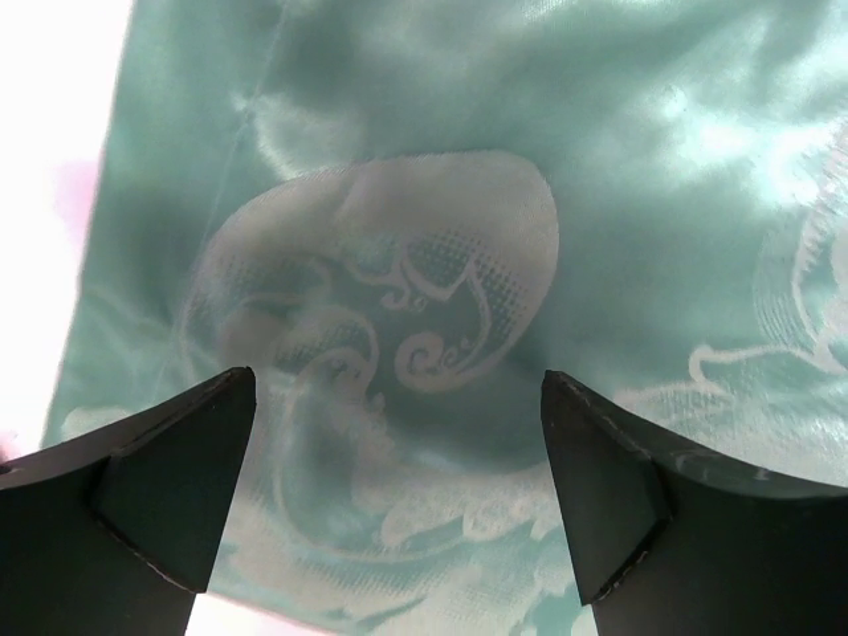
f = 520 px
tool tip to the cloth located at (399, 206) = 2 inches.
